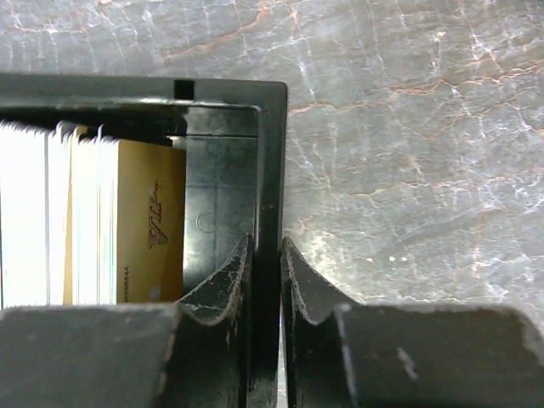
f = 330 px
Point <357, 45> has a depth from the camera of 0.19 m.
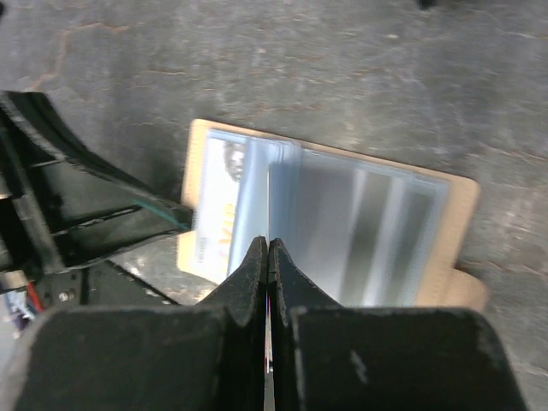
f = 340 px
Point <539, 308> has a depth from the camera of 0.14 m.
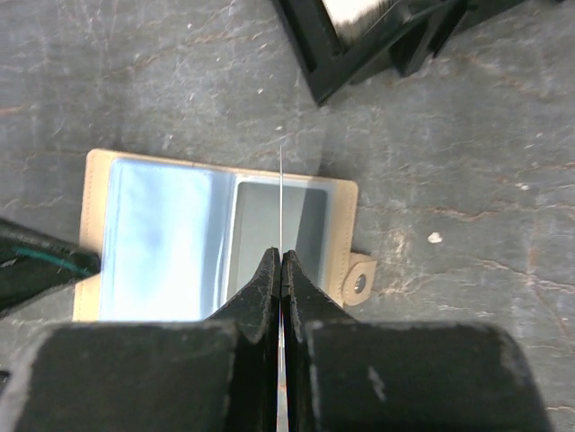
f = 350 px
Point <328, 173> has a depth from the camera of 0.21 m.
